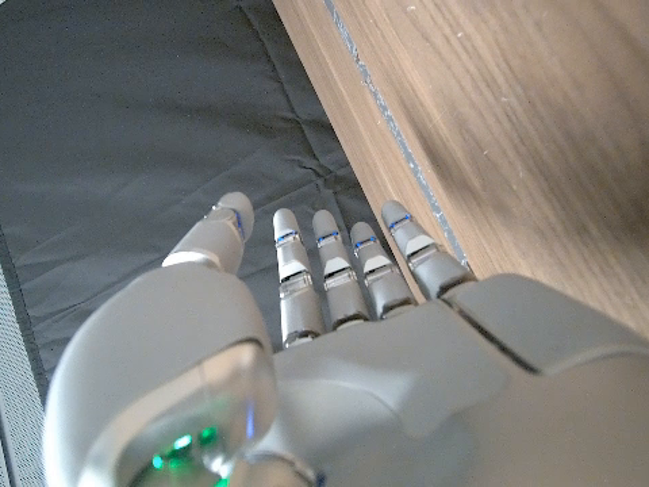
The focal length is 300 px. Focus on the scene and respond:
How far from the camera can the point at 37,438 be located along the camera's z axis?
1043 millimetres

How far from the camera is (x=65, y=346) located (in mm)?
620

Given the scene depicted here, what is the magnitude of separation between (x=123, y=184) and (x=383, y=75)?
2.006 ft

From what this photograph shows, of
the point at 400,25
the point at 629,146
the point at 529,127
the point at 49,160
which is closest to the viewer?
the point at 629,146

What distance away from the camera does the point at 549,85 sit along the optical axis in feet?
0.370

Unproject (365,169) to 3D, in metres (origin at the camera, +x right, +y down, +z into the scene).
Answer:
(0.057, -0.097, 0.443)

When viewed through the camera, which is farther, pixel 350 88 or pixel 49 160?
pixel 49 160

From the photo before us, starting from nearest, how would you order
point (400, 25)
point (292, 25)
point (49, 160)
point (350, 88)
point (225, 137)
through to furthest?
point (400, 25) < point (350, 88) < point (292, 25) < point (225, 137) < point (49, 160)

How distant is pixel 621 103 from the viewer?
0.094 m

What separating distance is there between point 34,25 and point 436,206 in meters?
0.992

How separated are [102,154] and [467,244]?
74.1 centimetres

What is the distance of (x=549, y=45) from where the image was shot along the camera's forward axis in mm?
106

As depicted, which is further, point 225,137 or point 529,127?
point 225,137

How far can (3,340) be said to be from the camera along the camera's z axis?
3.608 ft

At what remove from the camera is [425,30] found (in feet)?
0.548

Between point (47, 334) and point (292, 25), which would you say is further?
point (47, 334)

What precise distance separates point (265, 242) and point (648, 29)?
0.531 metres

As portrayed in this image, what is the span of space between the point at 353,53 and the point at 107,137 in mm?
615

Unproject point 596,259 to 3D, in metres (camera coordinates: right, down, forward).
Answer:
(0.104, 0.006, 0.125)

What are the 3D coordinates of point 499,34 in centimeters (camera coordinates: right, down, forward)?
(6.6, -7.3, 12.3)

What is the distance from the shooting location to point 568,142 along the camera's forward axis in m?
0.115

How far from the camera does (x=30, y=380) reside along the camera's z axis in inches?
43.85

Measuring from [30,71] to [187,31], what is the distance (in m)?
0.413
